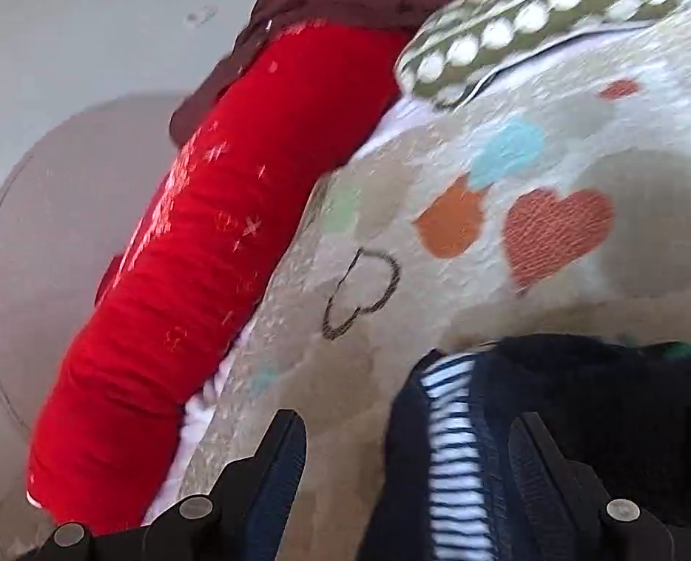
[request] The surface at (578, 542) closer than 10 cm to the lens? Return a boolean.
[reply] True
[request] Check whether the distance from the camera to the surface at (119, 555) is below 10 cm. Return a boolean.
[reply] True
[request] Where along the depth axis is the surface at (604, 104), counting from the camera? Answer in cm. Just the number.
[reply] 31.9
[request] What's farther from the viewpoint: the surface at (627, 89) or the surface at (346, 52)?
[reply] surface at (346, 52)
[request] How far is the surface at (627, 89) away from the surface at (258, 349)? Answer in cm. Just the number.
[reply] 48.2
[request] Estimate the extra distance from the camera to the surface at (258, 349) compared with the surface at (644, 16). Answer in cm. Just the number.
[reply] 19.8
[request] How distant is the surface at (119, 555) from the surface at (644, 16)? Answer in cm. Just the number.
[reply] 55.7
